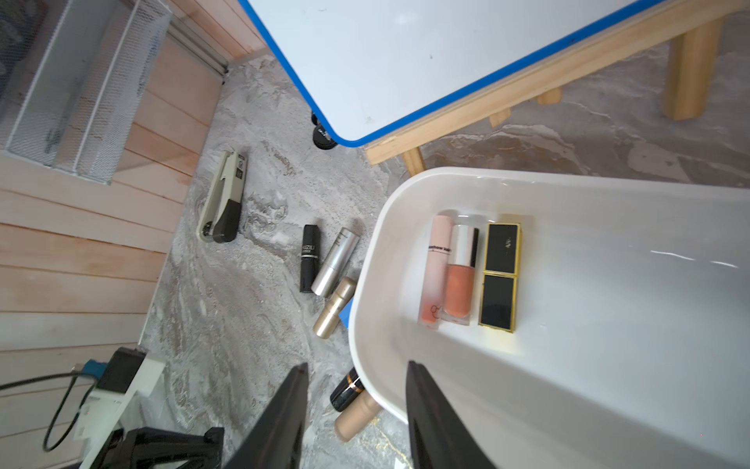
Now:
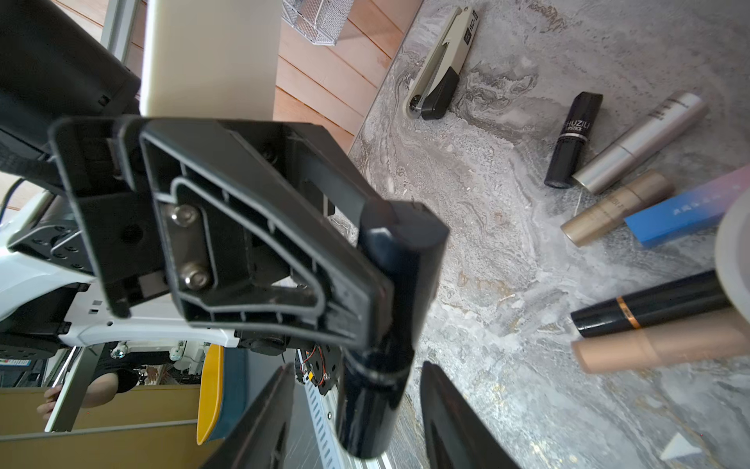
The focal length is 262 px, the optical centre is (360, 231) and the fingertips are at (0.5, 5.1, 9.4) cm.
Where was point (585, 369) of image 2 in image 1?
[344, 439]
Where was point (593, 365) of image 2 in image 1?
[346, 434]
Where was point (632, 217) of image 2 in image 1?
[342, 311]
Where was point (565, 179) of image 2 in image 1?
[310, 288]
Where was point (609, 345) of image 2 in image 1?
[349, 413]
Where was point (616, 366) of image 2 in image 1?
[357, 427]
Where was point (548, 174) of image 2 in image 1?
[300, 285]
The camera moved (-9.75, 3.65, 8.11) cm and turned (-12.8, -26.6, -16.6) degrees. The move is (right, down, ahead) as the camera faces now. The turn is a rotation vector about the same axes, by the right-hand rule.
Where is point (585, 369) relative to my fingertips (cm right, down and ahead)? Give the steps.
Match in image 1: (344, 439)
Lens distortion: small
Without the rotation = (344, 439) rotated by (12.8, 26.6, 16.6) degrees = (416, 367)
Shift in x = 416 − 585 = -169 px
Pixels from centre = 416 − 360 = 56 px
Depth = (focal length × move right − pixels from centre × move ahead) / shift = (262 × (-9.75) − 56 × 8.11) / (-169) = (-2554.5 − 454.16) / (-169) = -3008.66 / (-169) = 17.8 cm
Right of the camera ≈ 15.4 cm
Down from the camera ≈ 8.8 cm
From the fingertips = (right, down, depth) − fingertips = (15.4, 8.8, 17.8) − (0.5, 5.1, 9.4) = (14.9, 3.7, 8.4) cm
Between the fingers? no
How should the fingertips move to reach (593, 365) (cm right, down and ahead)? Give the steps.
Match in image 1: (346, 434)
Lens distortion: small
Without the rotation = (346, 434) rotated by (12.8, 26.6, 16.6) degrees = (419, 364)
Shift in x = 419 − 593 = -174 px
Pixels from centre = 419 − 360 = 59 px
Depth = (focal length × move right − pixels from centre × move ahead) / shift = (262 × (-9.75) − 59 × 8.11) / (-174) = (-2554.5 − 478.49) / (-174) = -3032.99 / (-174) = 17.4 cm
Right of the camera ≈ 15.6 cm
Down from the camera ≈ 8.3 cm
From the fingertips = (right, down, depth) − fingertips = (15.6, 8.3, 17.4) − (0.5, 5.1, 9.4) = (15.1, 3.2, 8.0) cm
Between the fingers? no
